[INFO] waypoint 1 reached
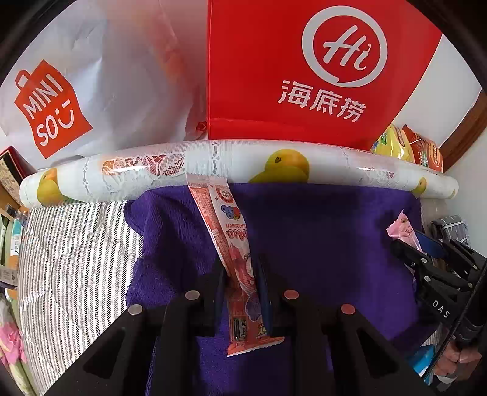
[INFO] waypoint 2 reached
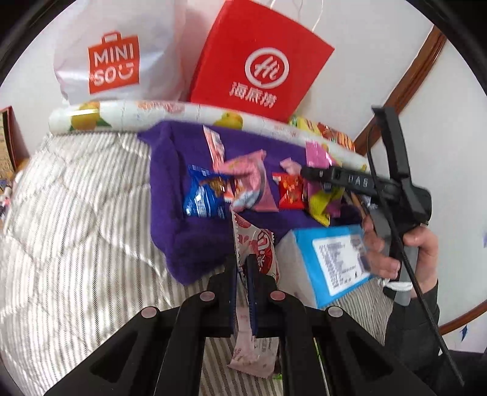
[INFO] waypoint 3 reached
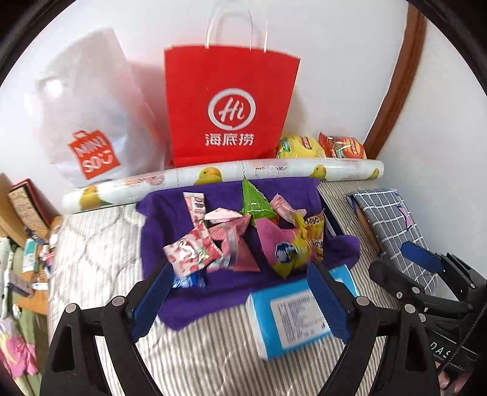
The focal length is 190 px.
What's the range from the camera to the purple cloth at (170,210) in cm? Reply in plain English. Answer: Somewhere near 31.5 centimetres.
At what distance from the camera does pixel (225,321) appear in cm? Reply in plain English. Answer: Roughly 23.0 centimetres.
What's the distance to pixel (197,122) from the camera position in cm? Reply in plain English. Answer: Roughly 29.9 centimetres.
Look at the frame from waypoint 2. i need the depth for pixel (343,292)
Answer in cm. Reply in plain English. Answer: I'd estimate 16.1 centimetres.
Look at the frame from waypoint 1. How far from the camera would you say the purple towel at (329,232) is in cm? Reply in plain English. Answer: Approximately 17.4 centimetres.
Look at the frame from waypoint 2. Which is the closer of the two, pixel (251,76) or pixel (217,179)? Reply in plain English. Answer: Pixel (217,179) is nearer.
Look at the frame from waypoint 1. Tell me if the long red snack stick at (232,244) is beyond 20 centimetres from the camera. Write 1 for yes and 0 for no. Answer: 0
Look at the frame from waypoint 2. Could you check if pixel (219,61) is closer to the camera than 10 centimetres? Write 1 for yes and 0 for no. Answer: 0
